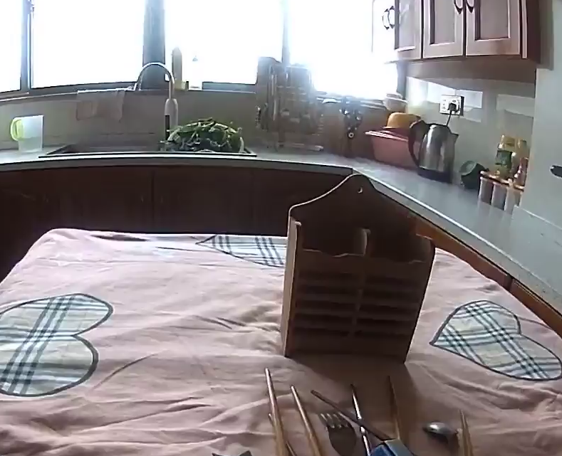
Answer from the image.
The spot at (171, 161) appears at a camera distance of 150.0 centimetres.
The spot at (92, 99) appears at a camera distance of 188.8 centimetres.
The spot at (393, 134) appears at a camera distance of 194.7 centimetres.
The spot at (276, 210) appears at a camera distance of 163.5 centimetres.
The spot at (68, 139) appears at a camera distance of 190.5 centimetres.
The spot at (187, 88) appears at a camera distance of 198.2 centimetres.
